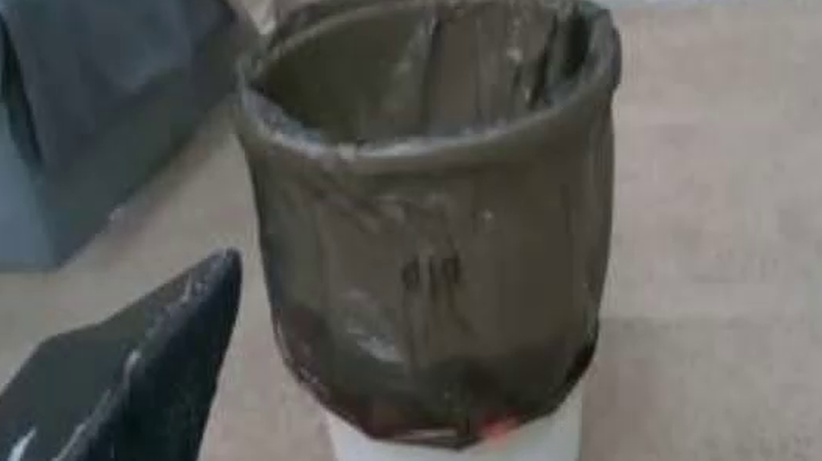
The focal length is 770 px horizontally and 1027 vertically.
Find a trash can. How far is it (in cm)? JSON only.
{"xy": [425, 335], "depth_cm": 44.1}
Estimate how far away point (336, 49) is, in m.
0.588
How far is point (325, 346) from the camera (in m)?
0.468
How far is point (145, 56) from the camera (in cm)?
98.2
